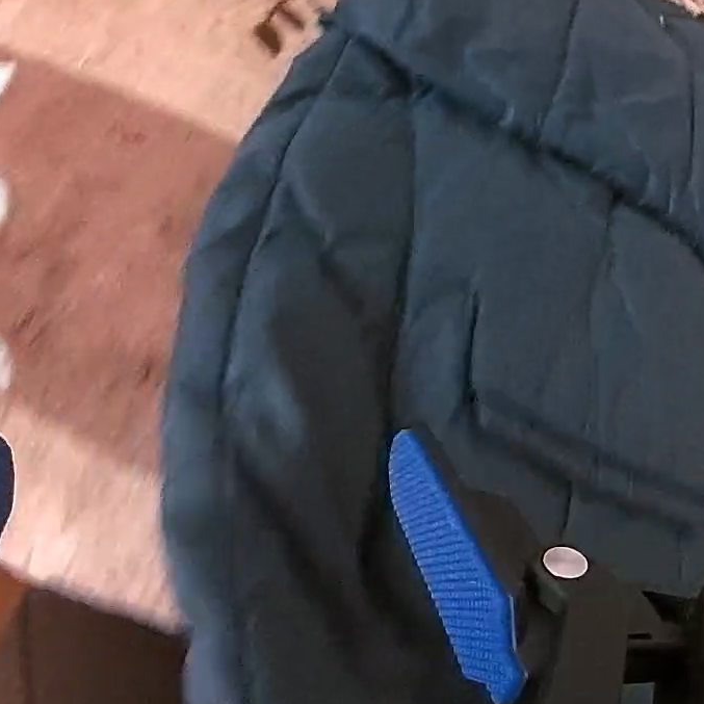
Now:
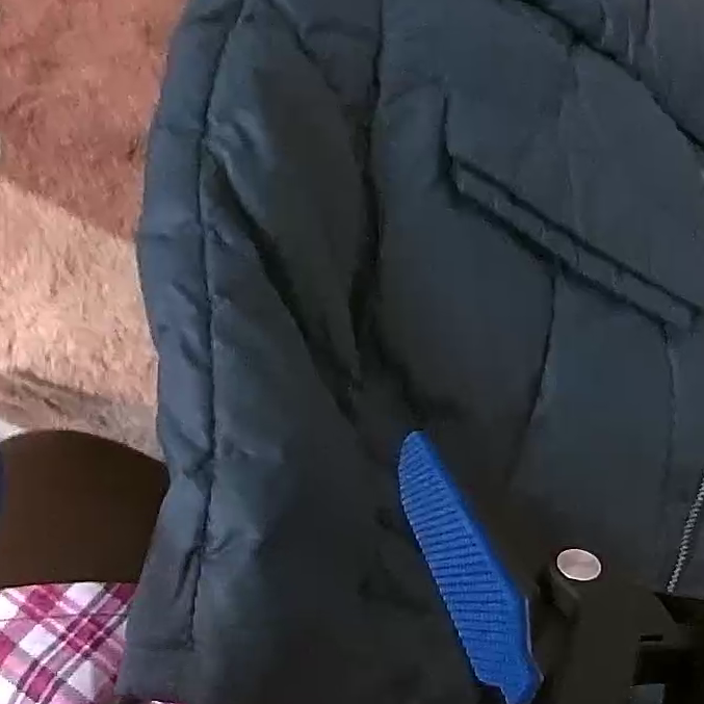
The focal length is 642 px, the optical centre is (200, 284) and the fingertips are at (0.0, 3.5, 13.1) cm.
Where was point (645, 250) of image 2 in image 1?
[667, 447]
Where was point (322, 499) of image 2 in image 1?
out of view
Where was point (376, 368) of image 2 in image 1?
[381, 609]
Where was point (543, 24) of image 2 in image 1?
[582, 190]
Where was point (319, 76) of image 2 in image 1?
[342, 299]
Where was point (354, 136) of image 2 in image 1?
[374, 371]
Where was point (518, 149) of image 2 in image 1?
[545, 362]
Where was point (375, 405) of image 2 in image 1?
[381, 643]
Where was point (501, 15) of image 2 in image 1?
[539, 184]
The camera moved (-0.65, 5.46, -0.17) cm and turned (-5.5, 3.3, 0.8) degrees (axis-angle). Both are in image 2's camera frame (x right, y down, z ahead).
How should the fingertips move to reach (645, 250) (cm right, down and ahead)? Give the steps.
Same point in image 1: (667, 447)
Lens distortion: too large to triangulate
Estimated depth ≈ 20.7 cm
Right of the camera ≈ 17.5 cm
Down from the camera ≈ -1.3 cm
Offset = (right, down, depth) − fingertips = (17.5, -1.3, 20.7) − (0.0, 3.5, 13.1) = (17.5, -4.8, 7.6) cm
Would closing now pinch that exact spot? no
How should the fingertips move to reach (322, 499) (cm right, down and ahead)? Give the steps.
Same point in image 1: out of view, so can't triangulate
Estimated depth ≈ 13.8 cm
Right of the camera ≈ 2.8 cm
Down from the camera ≈ 4.9 cm
Offset = (right, down, depth) − fingertips = (2.8, 4.9, 13.8) − (0.0, 3.5, 13.1) = (2.8, 1.4, 0.7) cm
Would closing now pinch that exact spot? maybe
